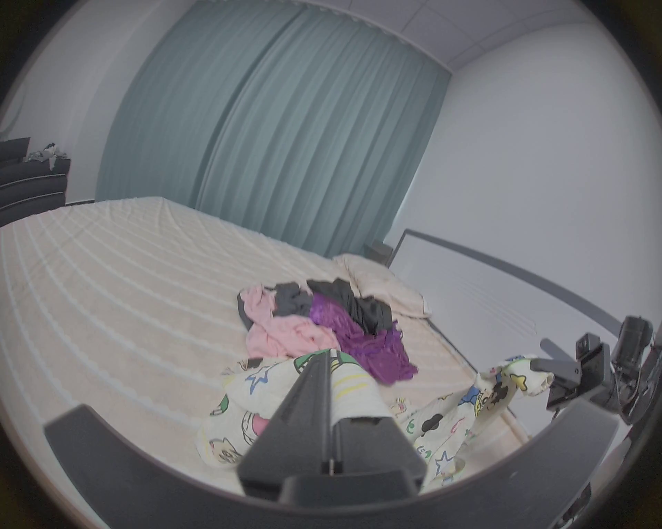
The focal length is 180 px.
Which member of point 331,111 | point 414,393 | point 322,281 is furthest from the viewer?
point 331,111

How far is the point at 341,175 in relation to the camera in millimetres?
1430

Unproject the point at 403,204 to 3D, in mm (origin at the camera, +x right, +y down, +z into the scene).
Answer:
(697, -570, 1574)

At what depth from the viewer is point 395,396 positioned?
35.5 centimetres

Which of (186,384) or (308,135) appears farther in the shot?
(308,135)

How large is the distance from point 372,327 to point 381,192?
1.42 meters

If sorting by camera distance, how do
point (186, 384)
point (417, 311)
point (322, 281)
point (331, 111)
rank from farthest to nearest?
1. point (331, 111)
2. point (417, 311)
3. point (322, 281)
4. point (186, 384)

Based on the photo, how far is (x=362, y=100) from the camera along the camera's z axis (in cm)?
121.5

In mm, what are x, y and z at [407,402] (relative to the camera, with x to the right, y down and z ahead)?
(166, 297, 308)

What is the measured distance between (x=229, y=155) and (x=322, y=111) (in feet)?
2.84

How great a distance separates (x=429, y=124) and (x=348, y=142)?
90.9cm

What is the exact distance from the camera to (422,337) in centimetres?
71.1

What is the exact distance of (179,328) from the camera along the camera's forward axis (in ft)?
0.94

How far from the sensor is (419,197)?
1.36 metres

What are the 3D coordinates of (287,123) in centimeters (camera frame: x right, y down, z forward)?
(-34.7, -115.8, 121.3)

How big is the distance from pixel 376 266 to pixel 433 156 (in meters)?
1.13

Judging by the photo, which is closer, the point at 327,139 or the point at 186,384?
the point at 186,384

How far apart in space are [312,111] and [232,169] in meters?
0.82

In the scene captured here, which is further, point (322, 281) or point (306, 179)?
point (306, 179)

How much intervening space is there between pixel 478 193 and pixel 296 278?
1092mm

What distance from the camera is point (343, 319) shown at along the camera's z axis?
458mm

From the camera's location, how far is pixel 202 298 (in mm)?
404

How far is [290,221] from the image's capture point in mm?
1492
